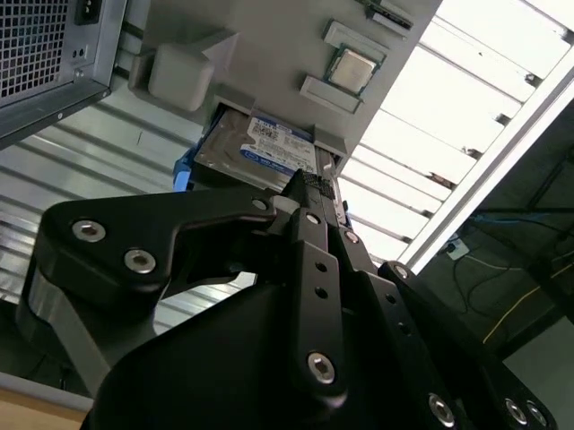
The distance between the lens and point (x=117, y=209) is 82 millimetres.
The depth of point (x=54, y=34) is 242 millimetres.
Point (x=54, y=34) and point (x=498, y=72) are 361 millimetres apart.
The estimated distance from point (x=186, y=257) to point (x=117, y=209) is 22 millimetres.
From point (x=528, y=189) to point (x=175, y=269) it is 1453 millimetres.
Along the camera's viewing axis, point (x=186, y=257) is 96 millimetres out.
